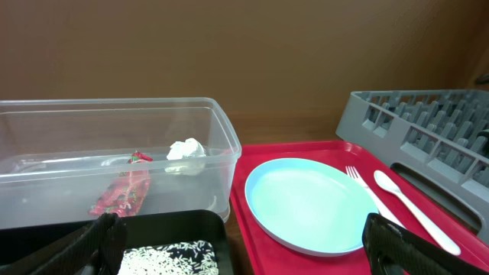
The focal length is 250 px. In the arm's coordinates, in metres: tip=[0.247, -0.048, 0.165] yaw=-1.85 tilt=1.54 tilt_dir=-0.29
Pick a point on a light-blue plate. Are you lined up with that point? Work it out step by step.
Light-blue plate: pixel (311, 206)
Where the gripper would land if it went straight down: below the image
Error right in the image ~ 0.113 m
Error up in the image ~ 0.199 m
Image right, in the arm's axes = (cos(yaw), sin(yaw)) = (cos(-1.85), sin(-1.85)) = (-0.276, -0.961)
Image up, in the arm's axes = (-sin(yaw), cos(yaw)) = (0.961, -0.276)
Move = error right * image right + error up * image up = 0.113 * (-0.276, -0.961) + 0.199 * (0.961, -0.276) = (0.160, -0.164) m
Target = tip + move = (0.247, -0.048) + (0.160, -0.164) = (0.407, -0.212) m
Distance to move = sqrt(0.160**2 + (-0.164)**2) = 0.229 m
Lined up (within 0.02 m)? 0.229 >= 0.02, so no
